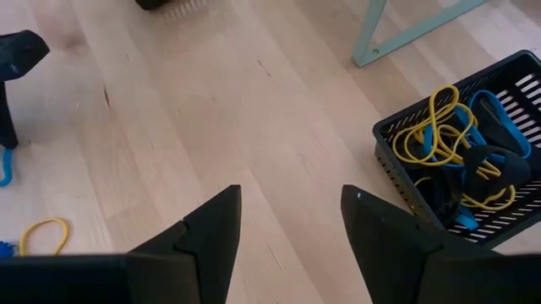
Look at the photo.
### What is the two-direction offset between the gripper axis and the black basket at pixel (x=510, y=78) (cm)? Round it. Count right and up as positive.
[20, 3]

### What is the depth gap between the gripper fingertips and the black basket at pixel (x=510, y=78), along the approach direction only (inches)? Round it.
6

